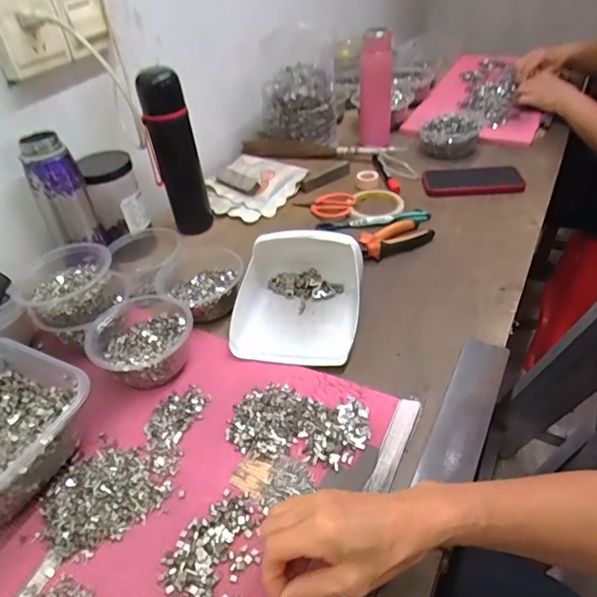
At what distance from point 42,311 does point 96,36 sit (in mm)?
410

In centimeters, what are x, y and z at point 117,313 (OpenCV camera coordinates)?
(-22.1, 1.8, 58.5)

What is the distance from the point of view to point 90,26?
672mm

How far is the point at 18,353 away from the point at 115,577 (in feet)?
0.824

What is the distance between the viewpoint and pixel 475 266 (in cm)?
68.3

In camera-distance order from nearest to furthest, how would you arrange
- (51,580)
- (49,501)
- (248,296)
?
(51,580)
(49,501)
(248,296)

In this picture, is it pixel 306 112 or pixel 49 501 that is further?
pixel 306 112

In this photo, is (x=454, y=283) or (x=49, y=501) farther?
(x=454, y=283)

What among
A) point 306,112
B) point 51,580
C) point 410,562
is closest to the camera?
point 410,562

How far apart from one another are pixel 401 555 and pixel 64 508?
11.71 inches

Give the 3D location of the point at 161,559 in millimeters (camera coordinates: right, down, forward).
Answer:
(-116, 220, 404)

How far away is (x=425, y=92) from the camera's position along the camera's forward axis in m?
1.222

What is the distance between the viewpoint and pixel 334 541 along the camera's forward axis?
32.4cm

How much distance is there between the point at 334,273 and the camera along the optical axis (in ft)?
2.166

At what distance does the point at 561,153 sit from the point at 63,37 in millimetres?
874

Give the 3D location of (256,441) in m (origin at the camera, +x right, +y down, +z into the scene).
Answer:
(-0.042, 0.143, 0.479)

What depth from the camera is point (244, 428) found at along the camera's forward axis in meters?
0.490

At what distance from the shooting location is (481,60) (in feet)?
4.455

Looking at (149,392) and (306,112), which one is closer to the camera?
(149,392)

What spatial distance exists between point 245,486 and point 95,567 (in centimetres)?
13.9

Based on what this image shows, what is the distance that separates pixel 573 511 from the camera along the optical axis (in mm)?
347

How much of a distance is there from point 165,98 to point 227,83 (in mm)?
365

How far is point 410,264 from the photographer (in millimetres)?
699
